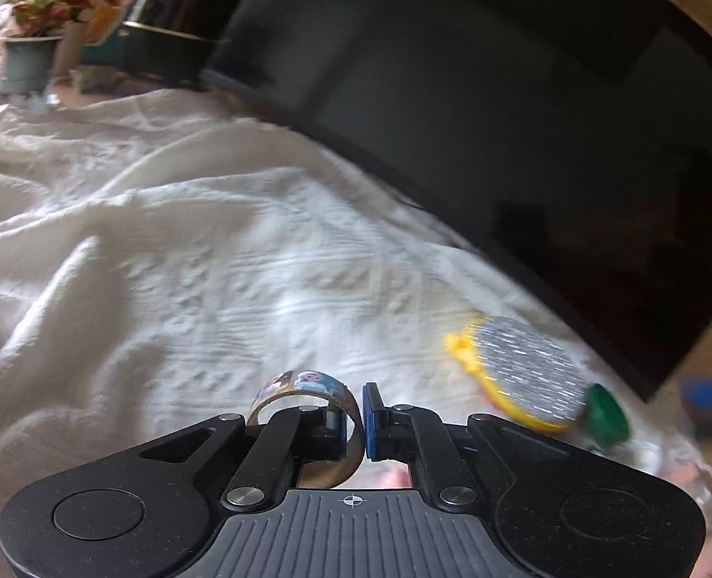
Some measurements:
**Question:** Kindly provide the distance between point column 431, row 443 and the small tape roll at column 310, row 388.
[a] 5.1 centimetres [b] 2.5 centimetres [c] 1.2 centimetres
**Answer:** a

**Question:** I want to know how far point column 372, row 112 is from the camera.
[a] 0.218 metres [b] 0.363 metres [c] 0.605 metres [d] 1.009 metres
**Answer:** b

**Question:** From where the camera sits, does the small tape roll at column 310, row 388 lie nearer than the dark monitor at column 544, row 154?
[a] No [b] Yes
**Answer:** b

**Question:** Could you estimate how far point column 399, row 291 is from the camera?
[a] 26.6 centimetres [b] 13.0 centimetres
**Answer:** a

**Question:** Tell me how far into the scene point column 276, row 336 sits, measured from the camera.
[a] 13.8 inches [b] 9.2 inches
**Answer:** b

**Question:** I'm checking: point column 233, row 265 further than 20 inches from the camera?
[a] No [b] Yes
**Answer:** a

